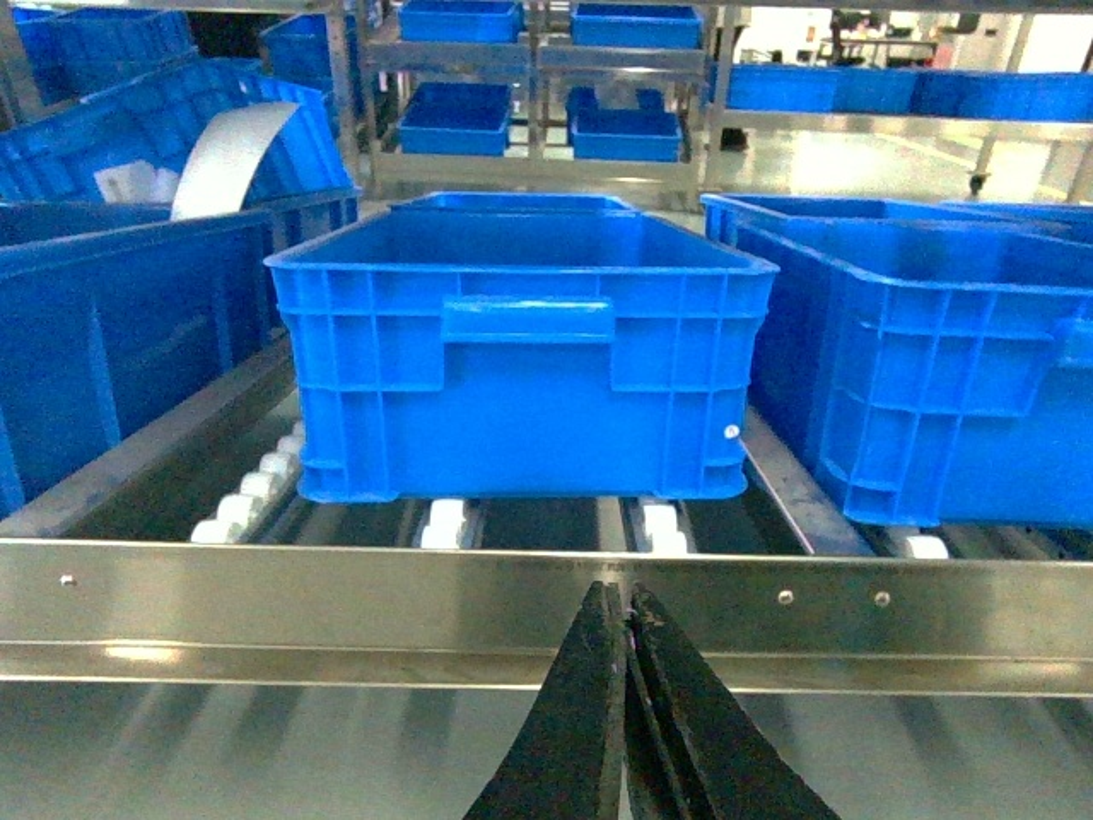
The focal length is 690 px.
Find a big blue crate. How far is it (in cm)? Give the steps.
Pixel: (514, 351)
Edge pixels: (294, 356), (750, 350)
Span in pixels = sqrt((750 - 294)^2 + (356 - 350)^2) = 456 px
Actual span ≈ 28.9 cm
Depth = focal length * actual span / span in pixels = 690 * 28.9 / 456 = 43.7 cm
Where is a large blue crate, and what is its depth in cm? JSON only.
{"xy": [123, 320], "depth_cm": 52.8}
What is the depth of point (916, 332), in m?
0.41
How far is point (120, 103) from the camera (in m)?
0.79
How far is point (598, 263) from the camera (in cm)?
84.0
